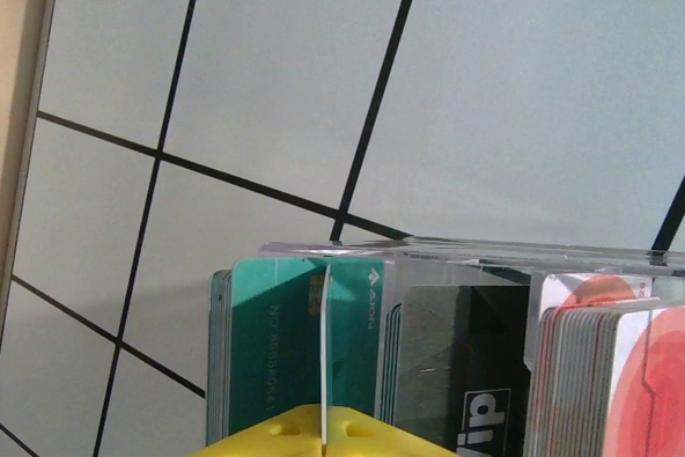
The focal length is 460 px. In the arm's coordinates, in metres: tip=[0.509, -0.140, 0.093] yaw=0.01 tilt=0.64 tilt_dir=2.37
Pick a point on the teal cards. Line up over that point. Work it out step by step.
Teal cards: at (274, 344)
Going straight down, the gripper lands at: (359, 401)
Error right in the picture ≈ -0.019 m
Error up in the picture ≈ 0.014 m
Picture right, in the arm's axes = (cos(yaw), sin(yaw)) = (cos(0.01), sin(0.01)) = (1.000, 0.010)
Picture up, in the arm's axes = (-sin(yaw), cos(yaw)) = (-0.010, 1.000)
Move = error right * picture right + error up * picture up = -0.019 * (1.000, 0.010) + 0.014 * (-0.010, 1.000) = (-0.019, 0.014) m
Target = tip + move = (0.509, -0.140) + (-0.019, 0.014) = (0.490, -0.126) m
Length of the move = sqrt((-0.019)^2 + 0.014^2) = 0.024 m
Already lined up (within 0.02 m)? 0.024 >= 0.02, so no
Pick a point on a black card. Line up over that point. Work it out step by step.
Black card: at (465, 367)
Going straight down, the gripper lands at: (359, 401)
Error right in the picture ≈ 0.023 m
Error up in the picture ≈ 0.009 m
Picture right, in the arm's axes = (cos(yaw), sin(yaw)) = (cos(0.01), sin(0.01)) = (1.000, 0.010)
Picture up, in the arm's axes = (-sin(yaw), cos(yaw)) = (-0.010, 1.000)
Move = error right * picture right + error up * picture up = 0.023 * (1.000, 0.010) + 0.009 * (-0.010, 1.000) = (0.023, 0.009) m
Target = tip + move = (0.509, -0.140) + (0.023, 0.009) = (0.532, -0.131) m
Length of the move = sqrt(0.023^2 + 0.009^2) = 0.025 m
Already lined up (within 0.02 m)? 0.025 >= 0.02, so no
